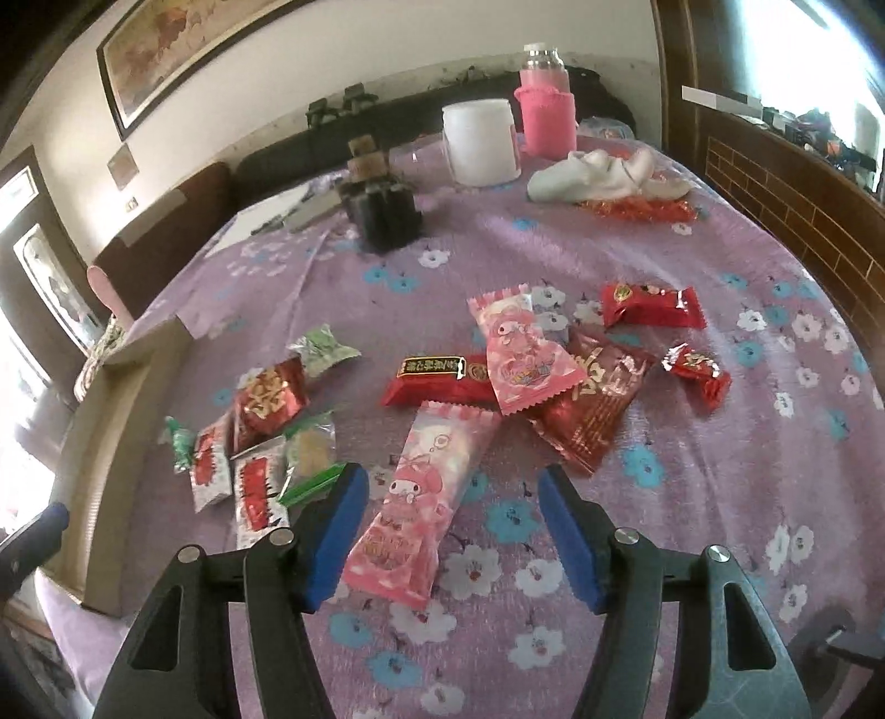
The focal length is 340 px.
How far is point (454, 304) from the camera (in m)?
0.23
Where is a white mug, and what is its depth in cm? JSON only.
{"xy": [482, 141], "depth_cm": 31.4}
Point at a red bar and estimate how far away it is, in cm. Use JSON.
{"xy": [443, 379], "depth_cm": 16.8}
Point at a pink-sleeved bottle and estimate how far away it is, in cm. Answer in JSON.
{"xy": [545, 105], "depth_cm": 32.9}
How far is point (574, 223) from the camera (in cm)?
24.8
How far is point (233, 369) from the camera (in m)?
0.24
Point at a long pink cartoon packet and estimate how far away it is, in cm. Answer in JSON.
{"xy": [421, 498], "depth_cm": 13.1}
